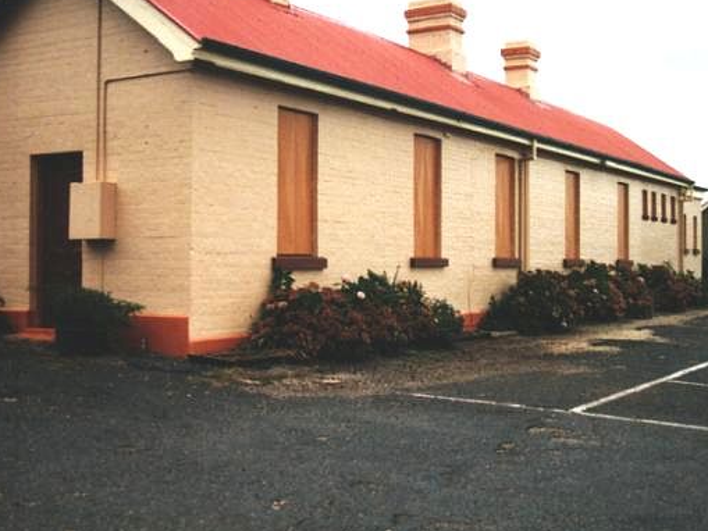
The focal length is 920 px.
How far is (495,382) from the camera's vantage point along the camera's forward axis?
982 centimetres

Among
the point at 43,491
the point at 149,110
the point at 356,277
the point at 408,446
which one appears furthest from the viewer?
the point at 356,277

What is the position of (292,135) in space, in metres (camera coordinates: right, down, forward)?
(-0.84, -1.79, 12.58)

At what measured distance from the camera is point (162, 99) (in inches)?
441

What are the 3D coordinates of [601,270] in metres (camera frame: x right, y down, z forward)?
(5.45, 0.11, 20.19)

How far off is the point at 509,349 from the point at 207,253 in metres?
4.90

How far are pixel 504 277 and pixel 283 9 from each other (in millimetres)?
6613

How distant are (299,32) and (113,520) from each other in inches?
444

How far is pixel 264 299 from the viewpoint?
11970 mm

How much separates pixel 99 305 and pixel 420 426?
4989mm

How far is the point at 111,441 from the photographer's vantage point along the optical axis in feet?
21.1

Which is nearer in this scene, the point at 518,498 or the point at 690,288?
the point at 518,498

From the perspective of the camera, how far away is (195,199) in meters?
11.0

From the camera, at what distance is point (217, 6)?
13188 mm

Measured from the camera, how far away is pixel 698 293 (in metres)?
25.9

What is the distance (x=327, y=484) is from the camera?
543 centimetres

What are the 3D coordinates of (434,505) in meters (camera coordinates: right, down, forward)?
(0.44, 1.31, 5.05)

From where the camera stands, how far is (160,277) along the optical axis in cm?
1118

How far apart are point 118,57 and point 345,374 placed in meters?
5.06

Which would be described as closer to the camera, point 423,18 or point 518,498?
point 518,498

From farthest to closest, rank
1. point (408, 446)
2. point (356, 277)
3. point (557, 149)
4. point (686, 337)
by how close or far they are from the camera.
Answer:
point (557, 149) → point (686, 337) → point (356, 277) → point (408, 446)

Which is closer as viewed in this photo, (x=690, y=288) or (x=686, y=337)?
(x=686, y=337)

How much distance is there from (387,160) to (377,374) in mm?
4920
